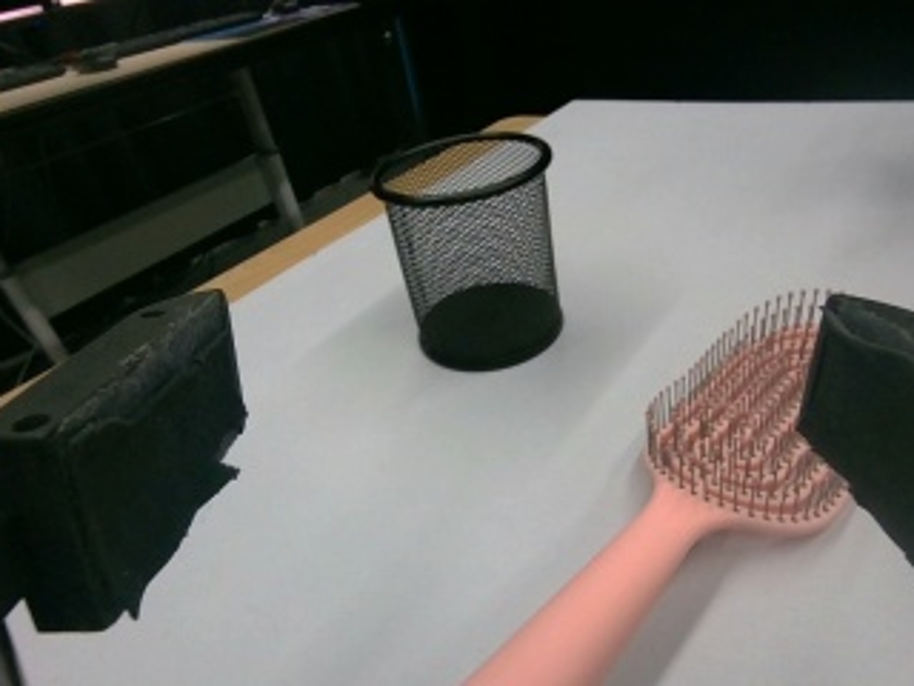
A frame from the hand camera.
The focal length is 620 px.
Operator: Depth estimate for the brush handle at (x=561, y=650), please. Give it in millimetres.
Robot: 172
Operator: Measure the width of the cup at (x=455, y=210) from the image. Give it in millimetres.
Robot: 76
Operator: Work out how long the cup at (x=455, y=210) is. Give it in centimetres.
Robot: 12.6
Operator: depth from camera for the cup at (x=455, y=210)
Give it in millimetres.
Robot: 276
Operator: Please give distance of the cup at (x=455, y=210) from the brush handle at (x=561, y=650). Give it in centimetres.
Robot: 18.1
